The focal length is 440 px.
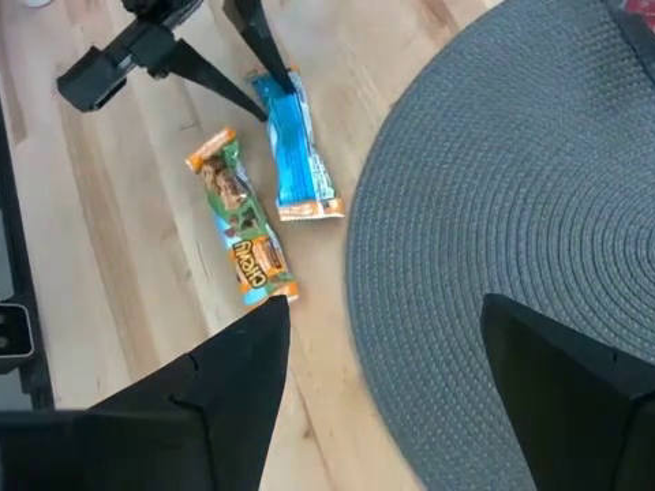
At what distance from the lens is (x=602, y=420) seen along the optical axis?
61 mm

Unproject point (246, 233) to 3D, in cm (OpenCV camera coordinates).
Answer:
(-5.2, -0.8, 29.3)

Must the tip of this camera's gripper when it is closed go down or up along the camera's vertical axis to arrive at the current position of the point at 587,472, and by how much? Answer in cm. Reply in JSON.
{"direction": "down", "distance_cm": 1.7}

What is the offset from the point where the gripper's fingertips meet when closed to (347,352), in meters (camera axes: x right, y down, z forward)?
(-0.005, 0.046, 0.160)

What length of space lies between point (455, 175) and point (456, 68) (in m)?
0.074

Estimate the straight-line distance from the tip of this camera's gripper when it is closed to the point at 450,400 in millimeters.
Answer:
157

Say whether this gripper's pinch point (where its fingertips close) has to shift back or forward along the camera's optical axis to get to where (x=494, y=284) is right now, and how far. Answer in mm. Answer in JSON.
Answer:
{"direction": "forward", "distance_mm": 137}

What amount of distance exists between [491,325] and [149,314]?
0.283m

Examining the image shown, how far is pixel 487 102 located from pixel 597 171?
0.250 feet

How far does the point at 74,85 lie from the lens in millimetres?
252

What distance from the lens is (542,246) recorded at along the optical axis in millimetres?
241

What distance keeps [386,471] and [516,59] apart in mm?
258

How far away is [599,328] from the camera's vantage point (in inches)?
8.73

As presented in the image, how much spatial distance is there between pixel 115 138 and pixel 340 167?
20.6 centimetres

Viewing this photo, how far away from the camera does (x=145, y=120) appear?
37.2cm

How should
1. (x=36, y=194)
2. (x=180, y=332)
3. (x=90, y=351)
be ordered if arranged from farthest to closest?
(x=36, y=194)
(x=90, y=351)
(x=180, y=332)

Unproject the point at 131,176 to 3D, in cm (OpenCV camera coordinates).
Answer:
(-15.6, -5.5, 36.3)

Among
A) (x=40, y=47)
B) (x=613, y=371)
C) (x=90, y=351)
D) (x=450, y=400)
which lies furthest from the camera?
(x=40, y=47)

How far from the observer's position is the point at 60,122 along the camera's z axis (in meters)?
0.409

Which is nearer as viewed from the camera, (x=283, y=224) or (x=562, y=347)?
(x=562, y=347)

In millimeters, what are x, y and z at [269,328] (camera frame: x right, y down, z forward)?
(-11, 16, 88)

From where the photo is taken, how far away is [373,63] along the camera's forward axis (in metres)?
0.307

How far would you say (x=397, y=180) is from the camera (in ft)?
0.920

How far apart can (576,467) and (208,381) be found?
0.059 m

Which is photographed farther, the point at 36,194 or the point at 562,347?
the point at 36,194

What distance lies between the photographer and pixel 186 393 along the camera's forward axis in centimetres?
6.4
